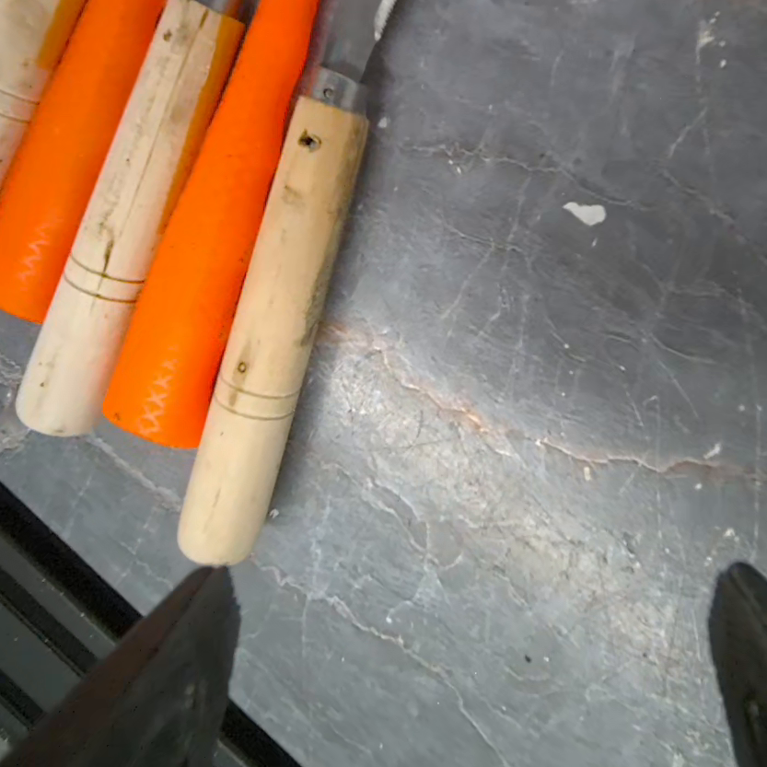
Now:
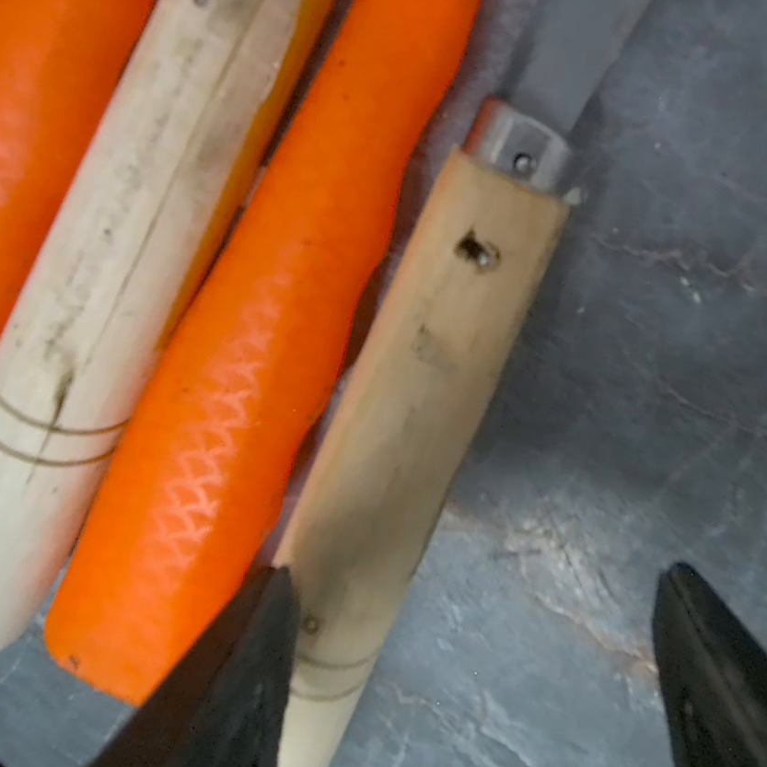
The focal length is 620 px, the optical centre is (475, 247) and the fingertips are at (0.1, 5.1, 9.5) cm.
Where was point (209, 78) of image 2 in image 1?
[173, 75]
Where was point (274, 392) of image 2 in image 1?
[221, 245]
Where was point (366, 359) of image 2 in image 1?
[265, 215]
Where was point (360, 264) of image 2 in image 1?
[261, 168]
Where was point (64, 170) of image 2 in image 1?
[108, 136]
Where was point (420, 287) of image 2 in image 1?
[283, 165]
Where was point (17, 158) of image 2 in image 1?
[85, 135]
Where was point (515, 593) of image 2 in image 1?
[383, 378]
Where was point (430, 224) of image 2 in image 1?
[289, 134]
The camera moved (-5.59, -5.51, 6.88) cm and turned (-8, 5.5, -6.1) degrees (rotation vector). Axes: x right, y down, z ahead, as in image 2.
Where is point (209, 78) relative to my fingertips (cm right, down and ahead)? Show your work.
In image 1: (173, 75)
Lens distortion: small
Without the rotation = (173, 75) rotated by (8, -5.5, 6.1) degrees = (103, -74)
Shift in y = -74 − 78 = -152 px
Pixels from centre = -74 − 247 = -321 px
Depth = (focal length × move down − pixels from centre × move ahead) ÷ shift = (620 × (-5.51) − (-321) × 6.88) ÷ (-152) = (-3416.2 − (-2208.48)) ÷ (-152) = -1207.72 ÷ (-152) = 7.9 cm
Right of the camera ≈ -3.4 cm
Down from the camera ≈ -2.0 cm
Offset = (right, down, depth) − fingertips = (-3.4, -2.0, 7.9) − (0.1, 5.1, 9.5) = (-3.5, -7.1, -1.6) cm
Between the fingers? no
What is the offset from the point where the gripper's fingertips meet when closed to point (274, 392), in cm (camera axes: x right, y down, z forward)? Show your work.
In image 1: (221, 245)
Lens distortion: small
Without the rotation = (221, 245) rotated by (8, -5.5, 6.1) degrees = (151, 124)
Shift in y = 124 − 392 = -268 px
Pixels from centre = 124 − 247 = -123 px
Depth = (focal length × move down − pixels from centre × move ahead) ÷ shift = (620 × (-5.51) − (-123) × 6.88) ÷ (-268) = (-3416.2 − (-846.24)) ÷ (-268) = -2569.96 ÷ (-268) = 9.6 cm
Right of the camera = (x − centre x) × depth ÷ focal length = (274 − 475) × 9.6 ÷ 620 = -3.1 cm
Down from the camera = (y − centre y) × depth ÷ focal length = (392 − 247) × 9.6 ÷ 620 = 2.2 cm
Offset = (right, down, depth) − fingertips = (-3.1, 2.2, 9.6) − (0.1, 5.1, 9.5) = (-3.2, -2.9, 0.1) cm
Between the fingers? no
